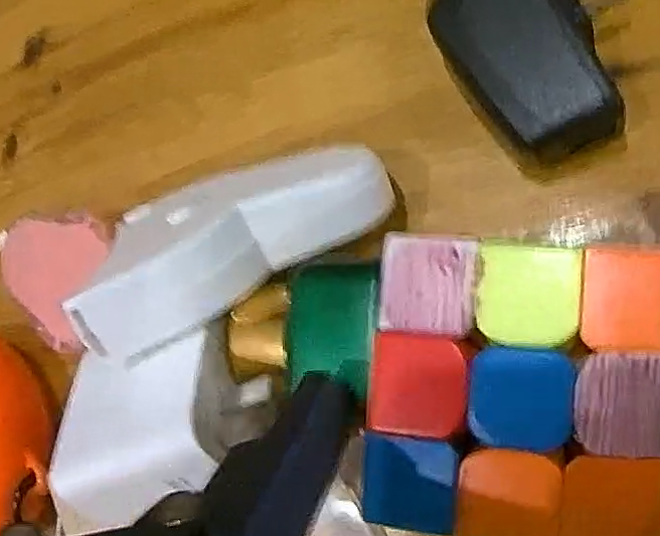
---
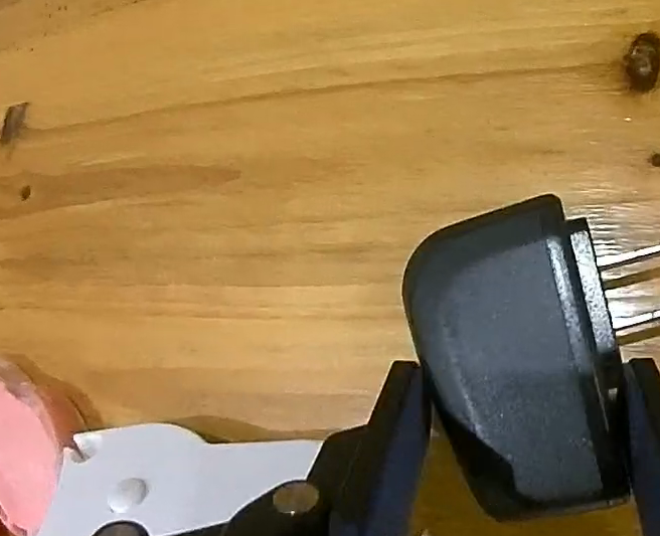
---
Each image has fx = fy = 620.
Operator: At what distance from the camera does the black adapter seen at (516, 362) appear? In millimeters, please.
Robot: 105 millimetres
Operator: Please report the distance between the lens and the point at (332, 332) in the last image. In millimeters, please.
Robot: 148 millimetres
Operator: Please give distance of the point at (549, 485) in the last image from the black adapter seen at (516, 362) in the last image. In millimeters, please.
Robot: 24 millimetres
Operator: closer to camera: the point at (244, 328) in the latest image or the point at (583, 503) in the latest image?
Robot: the point at (583, 503) in the latest image
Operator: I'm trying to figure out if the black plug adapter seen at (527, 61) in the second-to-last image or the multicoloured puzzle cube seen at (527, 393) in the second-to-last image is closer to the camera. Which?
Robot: the multicoloured puzzle cube
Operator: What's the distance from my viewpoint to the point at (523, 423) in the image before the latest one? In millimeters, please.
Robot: 98 millimetres
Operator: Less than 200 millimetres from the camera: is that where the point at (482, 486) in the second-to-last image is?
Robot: yes
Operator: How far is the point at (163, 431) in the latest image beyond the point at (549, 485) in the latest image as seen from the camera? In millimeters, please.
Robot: 41 millimetres
